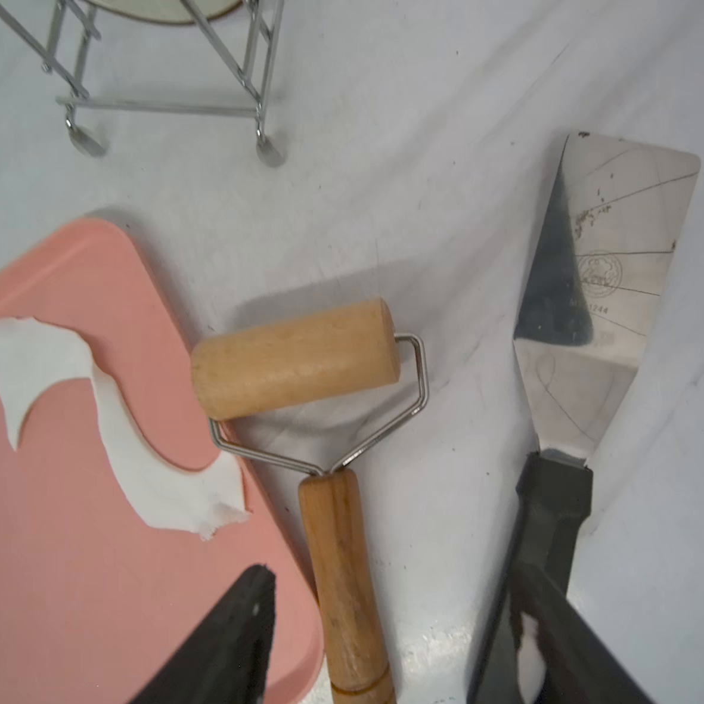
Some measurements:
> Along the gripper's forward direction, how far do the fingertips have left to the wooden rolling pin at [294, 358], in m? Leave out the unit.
0.094
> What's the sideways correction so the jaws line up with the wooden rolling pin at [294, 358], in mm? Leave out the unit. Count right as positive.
-45
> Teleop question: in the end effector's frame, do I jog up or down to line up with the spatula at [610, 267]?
up
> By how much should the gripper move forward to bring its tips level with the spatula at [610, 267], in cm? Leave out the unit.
14.0
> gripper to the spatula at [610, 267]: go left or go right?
right
